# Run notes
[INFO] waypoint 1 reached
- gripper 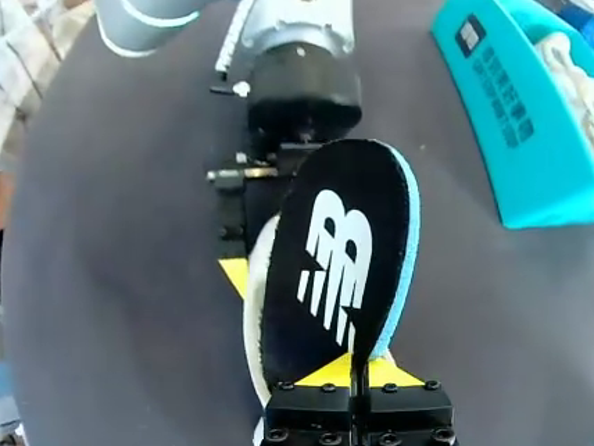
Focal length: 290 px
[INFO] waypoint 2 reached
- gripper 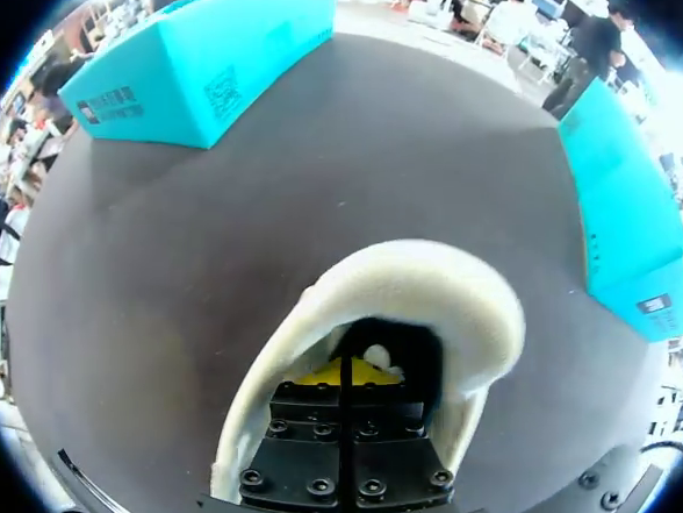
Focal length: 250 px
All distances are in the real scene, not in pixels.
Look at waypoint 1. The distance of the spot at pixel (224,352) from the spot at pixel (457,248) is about 25 cm.
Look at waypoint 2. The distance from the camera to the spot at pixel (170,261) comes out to 16 cm.
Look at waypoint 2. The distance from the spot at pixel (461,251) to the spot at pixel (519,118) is 27 cm.
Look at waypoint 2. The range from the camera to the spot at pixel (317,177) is 18 cm.
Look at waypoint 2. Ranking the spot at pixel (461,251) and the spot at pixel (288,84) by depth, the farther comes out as the spot at pixel (288,84).
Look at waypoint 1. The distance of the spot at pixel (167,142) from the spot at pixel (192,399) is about 25 cm.
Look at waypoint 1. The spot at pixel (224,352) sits 23 cm from the camera.
